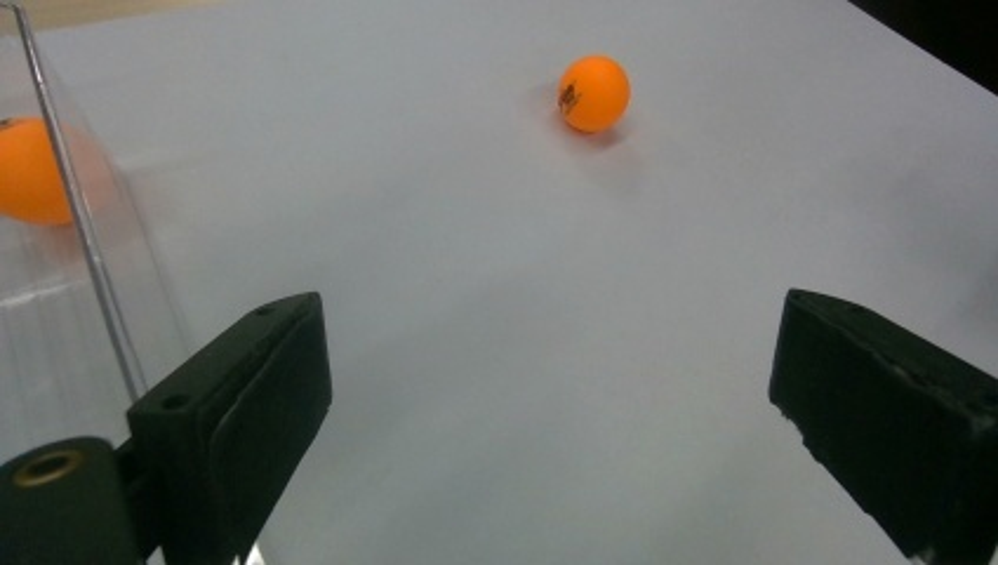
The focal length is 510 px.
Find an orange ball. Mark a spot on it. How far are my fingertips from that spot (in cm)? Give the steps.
Where the fingertips would meet: pixel (542, 316), depth ≈ 11.4 cm
Orange ball: pixel (594, 88), depth ≈ 26.9 cm
Forward = object depth - fingertip depth = 26.9 - 11.4 = 15.5 cm
Right of the fingertips ≈ 4.0 cm
Down from the fingertips ≈ -11.0 cm
Straight-line distance = sqrt(forward^2 + right^2 + down^2) = sqrt(15.5^2 + 4.0^2 + (-11.0)^2) = 19.4 cm
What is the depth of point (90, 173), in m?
0.228
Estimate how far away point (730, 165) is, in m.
0.302
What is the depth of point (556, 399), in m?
0.209
